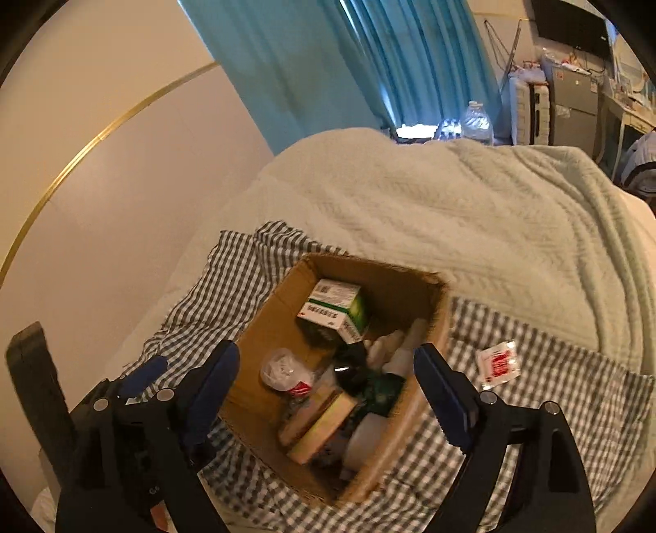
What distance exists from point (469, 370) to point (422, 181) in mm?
439

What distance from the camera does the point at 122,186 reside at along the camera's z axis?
0.486 meters

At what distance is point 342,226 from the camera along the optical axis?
56.4 cm

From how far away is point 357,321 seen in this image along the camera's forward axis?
379 millimetres

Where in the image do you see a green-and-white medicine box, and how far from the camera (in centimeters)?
(334, 308), 36.4 centimeters

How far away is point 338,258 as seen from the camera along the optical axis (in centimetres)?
35.4

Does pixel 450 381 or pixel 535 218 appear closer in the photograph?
pixel 450 381

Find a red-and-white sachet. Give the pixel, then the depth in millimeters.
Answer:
(498, 363), 299 millimeters

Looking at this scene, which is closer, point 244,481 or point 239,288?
point 244,481

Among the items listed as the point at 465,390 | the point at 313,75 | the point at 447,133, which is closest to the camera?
the point at 465,390

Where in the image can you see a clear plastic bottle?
(283, 371)

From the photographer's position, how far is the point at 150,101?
0.471 m

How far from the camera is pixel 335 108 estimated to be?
4.157 feet

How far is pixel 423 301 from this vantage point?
0.311 metres

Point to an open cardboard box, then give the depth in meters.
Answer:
(381, 275), 0.325 meters

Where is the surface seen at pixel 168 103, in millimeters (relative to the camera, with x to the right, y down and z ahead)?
(-487, -524, 522)

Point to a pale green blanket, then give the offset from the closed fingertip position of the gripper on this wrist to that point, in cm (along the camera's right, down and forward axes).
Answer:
[451, 205], offset (27.0, -18.9, 36.4)

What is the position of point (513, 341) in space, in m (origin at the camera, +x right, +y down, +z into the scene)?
(0.281, 0.100, 0.299)

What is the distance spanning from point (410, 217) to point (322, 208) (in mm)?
224

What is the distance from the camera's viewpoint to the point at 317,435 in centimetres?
24.9

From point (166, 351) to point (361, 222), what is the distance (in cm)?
49.9

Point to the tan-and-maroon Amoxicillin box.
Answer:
(320,424)

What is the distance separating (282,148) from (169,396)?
1.143 m
